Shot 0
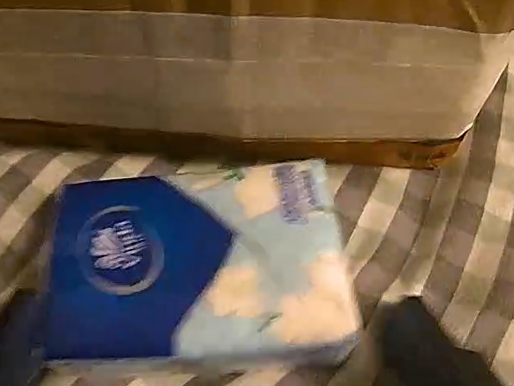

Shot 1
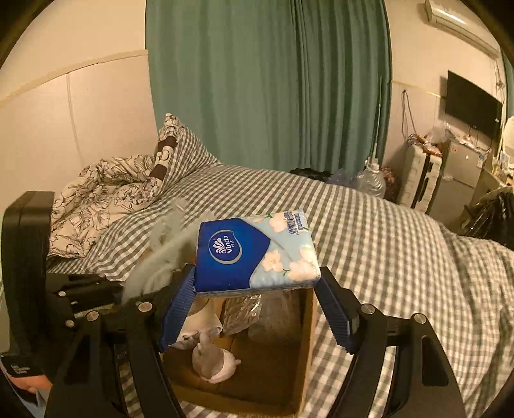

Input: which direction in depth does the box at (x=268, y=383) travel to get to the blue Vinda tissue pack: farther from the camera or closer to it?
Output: Closer.
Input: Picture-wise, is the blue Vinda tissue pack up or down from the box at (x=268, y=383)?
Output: Up.
